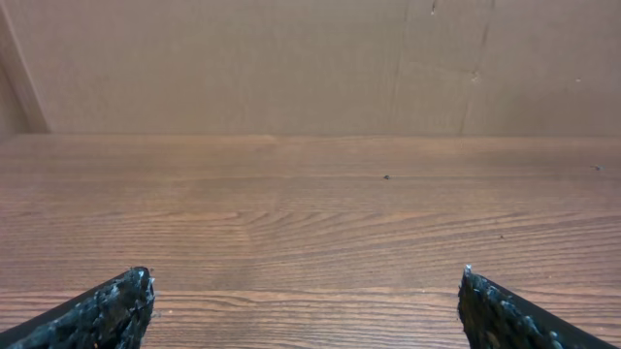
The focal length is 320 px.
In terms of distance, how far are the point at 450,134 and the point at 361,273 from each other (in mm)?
429

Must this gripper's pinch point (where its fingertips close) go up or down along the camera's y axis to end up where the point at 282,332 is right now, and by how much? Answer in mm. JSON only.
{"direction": "down", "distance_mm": 98}

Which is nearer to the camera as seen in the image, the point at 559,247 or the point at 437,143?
the point at 559,247

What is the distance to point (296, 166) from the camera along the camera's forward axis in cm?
51.3

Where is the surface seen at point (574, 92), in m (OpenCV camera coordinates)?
(0.501, -0.157, 0.595)

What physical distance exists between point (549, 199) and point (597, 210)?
0.174ft

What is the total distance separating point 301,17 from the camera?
0.529 meters

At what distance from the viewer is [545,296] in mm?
295

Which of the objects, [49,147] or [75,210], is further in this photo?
[49,147]

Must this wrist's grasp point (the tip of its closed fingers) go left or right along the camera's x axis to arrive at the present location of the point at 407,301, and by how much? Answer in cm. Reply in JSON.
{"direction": "right", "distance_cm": 8.9}

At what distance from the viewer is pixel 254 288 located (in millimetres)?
300

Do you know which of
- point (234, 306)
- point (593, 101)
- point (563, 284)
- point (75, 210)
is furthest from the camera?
point (593, 101)

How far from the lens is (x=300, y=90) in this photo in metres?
0.588

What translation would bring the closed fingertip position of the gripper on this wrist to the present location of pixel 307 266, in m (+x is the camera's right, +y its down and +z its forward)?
(-0.004, 0.061, 0.230)

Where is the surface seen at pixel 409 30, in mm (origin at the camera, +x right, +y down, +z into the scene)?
(169, -249, 541)

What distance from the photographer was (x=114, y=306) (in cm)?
7.7

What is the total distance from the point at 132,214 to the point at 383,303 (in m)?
0.321

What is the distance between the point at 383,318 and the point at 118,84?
596mm

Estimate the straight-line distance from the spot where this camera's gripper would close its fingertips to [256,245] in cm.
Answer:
26.7

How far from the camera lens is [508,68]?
572mm

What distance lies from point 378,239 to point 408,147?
10.50 inches

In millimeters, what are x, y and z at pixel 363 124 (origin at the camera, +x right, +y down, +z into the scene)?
(101, -98, 621)

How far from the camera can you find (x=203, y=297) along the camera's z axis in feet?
0.955

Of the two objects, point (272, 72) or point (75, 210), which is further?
point (272, 72)

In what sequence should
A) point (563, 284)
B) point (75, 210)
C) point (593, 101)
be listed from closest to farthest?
point (563, 284)
point (75, 210)
point (593, 101)

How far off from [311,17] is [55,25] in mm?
436

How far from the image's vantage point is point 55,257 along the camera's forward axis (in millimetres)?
332
